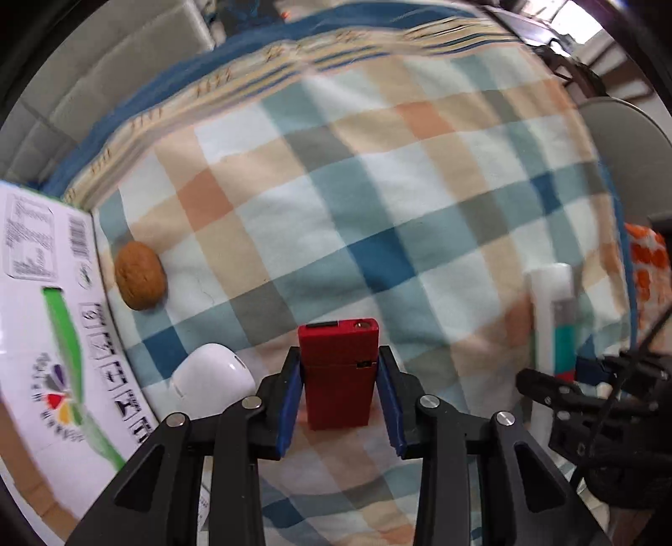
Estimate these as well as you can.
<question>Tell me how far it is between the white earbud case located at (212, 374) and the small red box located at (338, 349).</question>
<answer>Somewhere around 7.2 cm.</answer>
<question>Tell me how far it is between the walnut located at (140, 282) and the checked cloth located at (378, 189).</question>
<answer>Somewhere around 15.1 cm.</answer>
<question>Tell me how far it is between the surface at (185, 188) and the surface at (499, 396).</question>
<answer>Somewhere around 24.8 cm.</answer>
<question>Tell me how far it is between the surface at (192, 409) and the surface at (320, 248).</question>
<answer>Somewhere around 11.9 cm.</answer>
